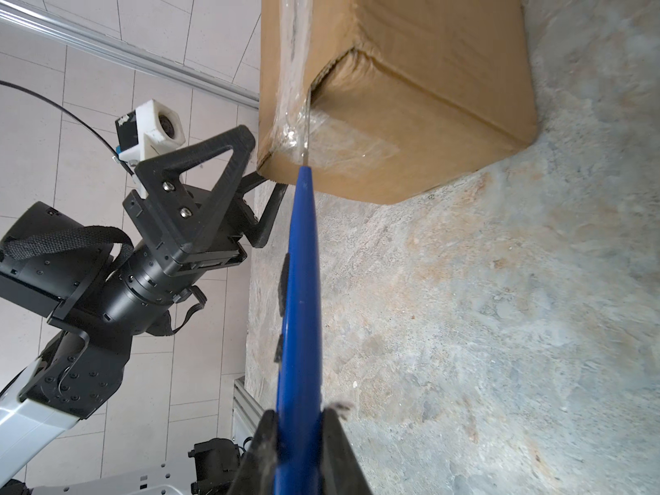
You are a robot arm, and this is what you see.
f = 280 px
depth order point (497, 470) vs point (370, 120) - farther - Point (497, 470).
